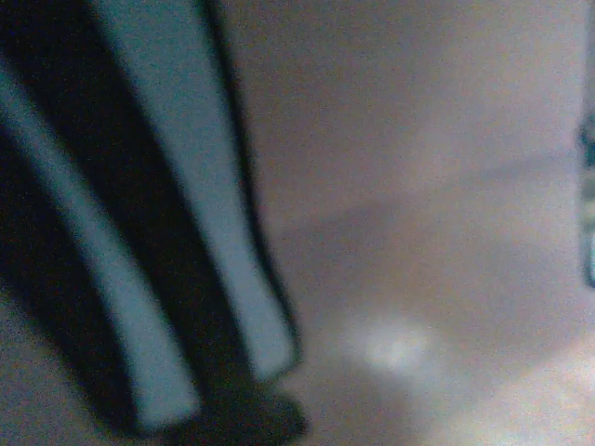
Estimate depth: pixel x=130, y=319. 13.3 centimeters
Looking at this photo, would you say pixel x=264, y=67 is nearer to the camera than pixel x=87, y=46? no
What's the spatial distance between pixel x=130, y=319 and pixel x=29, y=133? 7.1 centimeters
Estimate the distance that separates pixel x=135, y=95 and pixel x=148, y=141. 1.4 centimeters
